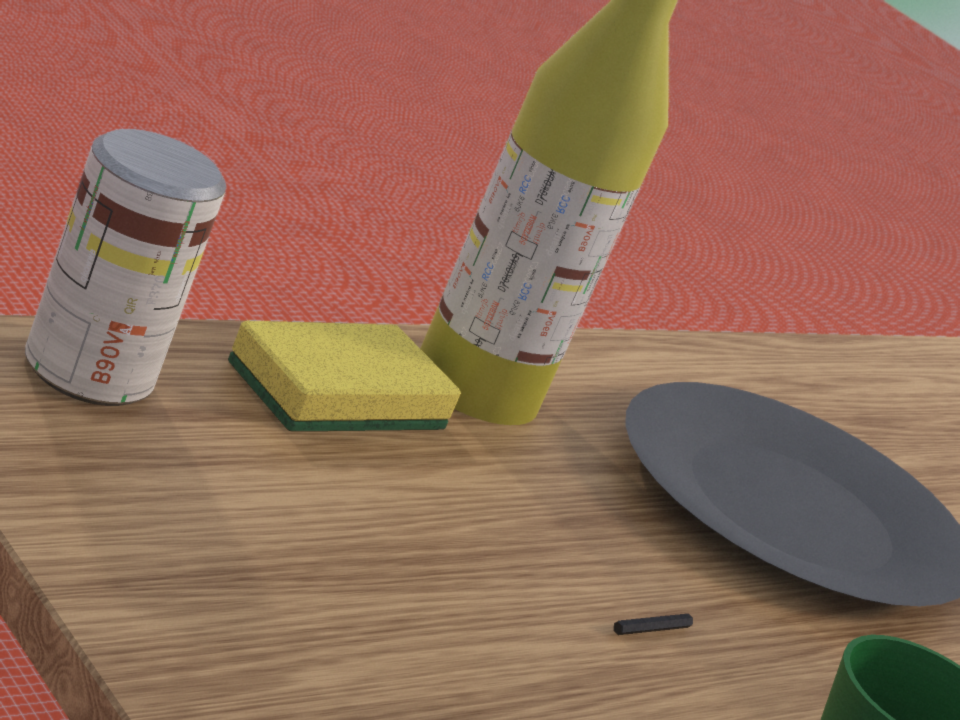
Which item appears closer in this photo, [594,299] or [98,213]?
[98,213]

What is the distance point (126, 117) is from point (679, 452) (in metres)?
2.401

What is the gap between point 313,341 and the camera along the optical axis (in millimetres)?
1123

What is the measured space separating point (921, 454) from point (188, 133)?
7.595 ft

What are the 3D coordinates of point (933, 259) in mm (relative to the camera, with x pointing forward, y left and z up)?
(4470, -954, 211)

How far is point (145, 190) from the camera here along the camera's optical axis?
97.8 centimetres

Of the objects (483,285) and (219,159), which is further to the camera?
(219,159)

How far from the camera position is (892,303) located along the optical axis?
162.25 inches

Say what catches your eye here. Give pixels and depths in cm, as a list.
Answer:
- sponge [342,376]: 110.1 cm
- can [124,266]: 99.5 cm

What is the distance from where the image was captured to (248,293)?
10.080 ft

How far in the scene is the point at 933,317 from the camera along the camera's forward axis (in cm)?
414.1

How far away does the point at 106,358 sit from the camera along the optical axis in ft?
3.335

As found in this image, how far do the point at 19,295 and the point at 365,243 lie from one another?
735 millimetres

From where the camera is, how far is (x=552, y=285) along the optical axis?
1143mm

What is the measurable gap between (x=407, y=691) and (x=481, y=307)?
292 millimetres

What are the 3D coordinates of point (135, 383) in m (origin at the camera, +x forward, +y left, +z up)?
(1.032, 0.167, -0.011)

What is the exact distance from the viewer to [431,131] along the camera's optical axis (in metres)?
3.978

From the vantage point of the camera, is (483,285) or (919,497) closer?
(483,285)
